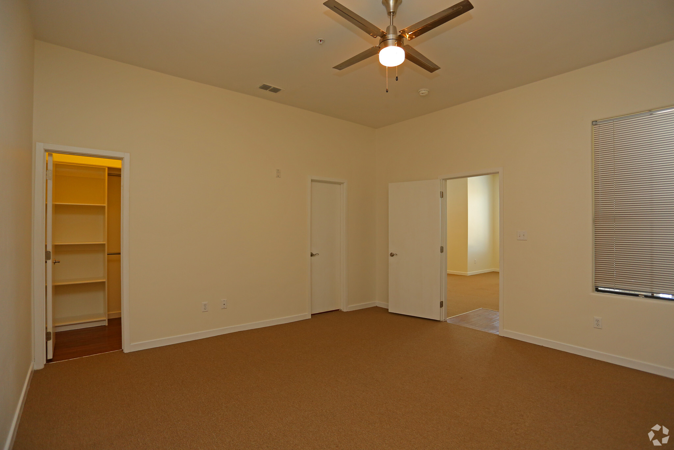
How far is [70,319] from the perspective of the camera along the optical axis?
4.61 m

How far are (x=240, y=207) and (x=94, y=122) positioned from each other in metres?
1.76

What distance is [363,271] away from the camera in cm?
588

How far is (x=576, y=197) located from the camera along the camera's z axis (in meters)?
3.75

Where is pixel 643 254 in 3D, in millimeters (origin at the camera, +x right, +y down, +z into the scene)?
(3008, 287, 3348)

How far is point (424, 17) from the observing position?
2881 millimetres

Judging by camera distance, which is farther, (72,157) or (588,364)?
(72,157)

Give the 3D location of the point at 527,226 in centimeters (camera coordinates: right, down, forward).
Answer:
(231, 2, 413)

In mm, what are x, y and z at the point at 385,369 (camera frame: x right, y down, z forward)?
(469, 1385, 3277)

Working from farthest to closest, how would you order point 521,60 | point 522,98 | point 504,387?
point 522,98 > point 521,60 > point 504,387

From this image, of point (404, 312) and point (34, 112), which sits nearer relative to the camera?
point (34, 112)

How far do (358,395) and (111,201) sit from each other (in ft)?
15.1

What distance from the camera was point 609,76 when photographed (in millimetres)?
3525

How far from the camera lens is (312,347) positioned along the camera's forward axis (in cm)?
386

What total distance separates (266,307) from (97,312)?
2.45m

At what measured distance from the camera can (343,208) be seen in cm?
563

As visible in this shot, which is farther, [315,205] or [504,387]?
[315,205]

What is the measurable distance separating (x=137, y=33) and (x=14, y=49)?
1.10m

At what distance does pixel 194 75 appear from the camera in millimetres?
3949

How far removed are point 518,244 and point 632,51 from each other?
2225 millimetres

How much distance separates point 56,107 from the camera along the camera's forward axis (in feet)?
10.8

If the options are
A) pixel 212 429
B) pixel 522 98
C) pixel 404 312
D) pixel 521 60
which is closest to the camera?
pixel 212 429

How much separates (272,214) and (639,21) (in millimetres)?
4226
